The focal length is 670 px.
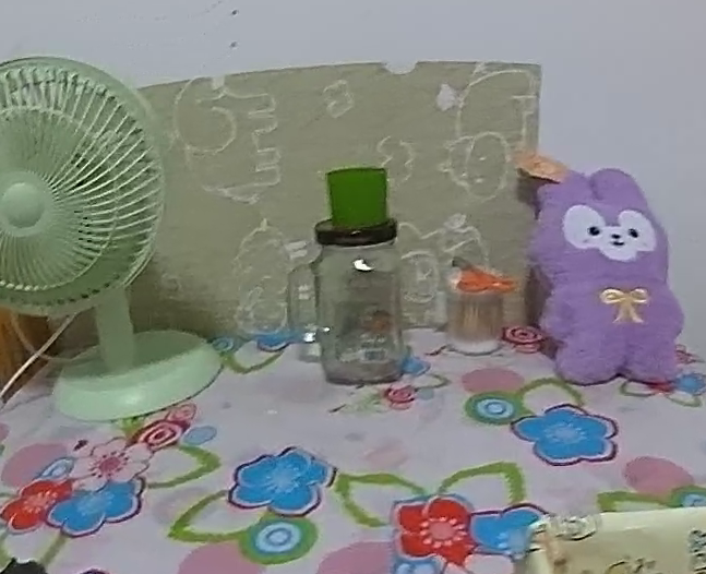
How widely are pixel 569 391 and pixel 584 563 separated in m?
0.336

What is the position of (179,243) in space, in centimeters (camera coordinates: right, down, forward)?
(-18.7, -5.2, 71.9)

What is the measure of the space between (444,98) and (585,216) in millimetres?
182

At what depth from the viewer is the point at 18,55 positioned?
655 mm

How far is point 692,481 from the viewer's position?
16.45 inches

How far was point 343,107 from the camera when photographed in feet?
2.199

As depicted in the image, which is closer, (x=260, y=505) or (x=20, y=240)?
(x=260, y=505)

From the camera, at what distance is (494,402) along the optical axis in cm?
55.0

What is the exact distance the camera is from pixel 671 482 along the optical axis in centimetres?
41.9

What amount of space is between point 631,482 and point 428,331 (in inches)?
12.66

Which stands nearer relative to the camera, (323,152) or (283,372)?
(283,372)

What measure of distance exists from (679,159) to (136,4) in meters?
0.585

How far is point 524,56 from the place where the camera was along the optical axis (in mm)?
643

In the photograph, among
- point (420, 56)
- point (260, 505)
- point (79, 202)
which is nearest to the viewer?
point (260, 505)

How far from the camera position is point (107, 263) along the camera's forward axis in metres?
0.515

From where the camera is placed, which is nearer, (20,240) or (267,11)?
(20,240)

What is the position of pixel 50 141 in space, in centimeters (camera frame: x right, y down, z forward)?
(-22.2, -11.9, 46.2)

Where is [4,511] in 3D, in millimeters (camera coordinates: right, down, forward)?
(-266, 155, 440)

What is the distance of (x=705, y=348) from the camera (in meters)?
0.716

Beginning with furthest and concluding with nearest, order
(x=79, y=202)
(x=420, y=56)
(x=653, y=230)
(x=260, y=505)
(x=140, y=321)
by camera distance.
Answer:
(x=140, y=321)
(x=420, y=56)
(x=653, y=230)
(x=79, y=202)
(x=260, y=505)

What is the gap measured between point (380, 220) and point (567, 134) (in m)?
0.240

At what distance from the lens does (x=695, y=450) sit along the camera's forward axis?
0.457m

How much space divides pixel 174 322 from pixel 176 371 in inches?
5.46
